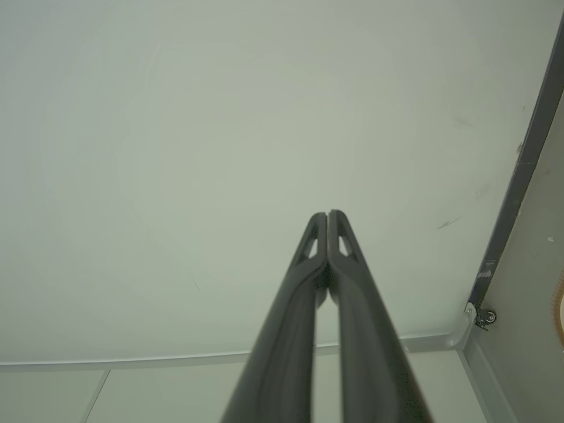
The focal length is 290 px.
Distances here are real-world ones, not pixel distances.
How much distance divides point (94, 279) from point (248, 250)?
1.350ft

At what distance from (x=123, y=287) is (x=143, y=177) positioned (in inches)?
14.30

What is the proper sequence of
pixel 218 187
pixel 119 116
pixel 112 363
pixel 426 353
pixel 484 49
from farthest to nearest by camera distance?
pixel 112 363 > pixel 426 353 > pixel 218 187 > pixel 119 116 > pixel 484 49

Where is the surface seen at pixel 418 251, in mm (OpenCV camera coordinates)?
(344, 102, 707)

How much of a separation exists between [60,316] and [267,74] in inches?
35.40

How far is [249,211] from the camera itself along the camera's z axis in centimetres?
64.3

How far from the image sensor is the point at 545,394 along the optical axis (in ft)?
1.88

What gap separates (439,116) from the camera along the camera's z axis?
50.0cm

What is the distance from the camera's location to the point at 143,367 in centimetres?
100.2

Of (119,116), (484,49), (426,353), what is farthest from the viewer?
(426,353)

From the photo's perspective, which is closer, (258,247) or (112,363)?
(258,247)

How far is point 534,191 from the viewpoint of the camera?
561mm

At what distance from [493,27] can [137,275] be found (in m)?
0.90

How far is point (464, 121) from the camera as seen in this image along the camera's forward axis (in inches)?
19.82

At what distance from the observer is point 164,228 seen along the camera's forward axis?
681mm

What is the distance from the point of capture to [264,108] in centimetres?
50.7

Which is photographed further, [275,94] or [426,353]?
[426,353]

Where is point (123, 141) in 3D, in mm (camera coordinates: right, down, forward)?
(-284, -127, 556)

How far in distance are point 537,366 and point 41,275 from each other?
1.22m

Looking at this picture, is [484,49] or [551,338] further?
[551,338]

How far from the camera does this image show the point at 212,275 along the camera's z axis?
771 millimetres

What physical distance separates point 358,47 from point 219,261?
0.55m

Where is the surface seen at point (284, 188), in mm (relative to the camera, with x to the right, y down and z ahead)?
(7, -48, 605)
